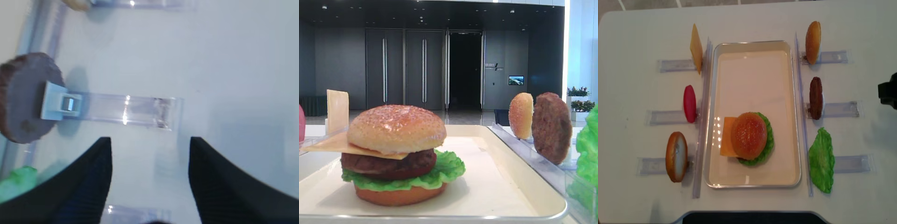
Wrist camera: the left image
**Question:** I want to touch the meat patty seen at <25, 96>. How should I move, in my own frame?
**Answer:** 10.9 cm left; 0.1 cm up; 8.7 cm forward

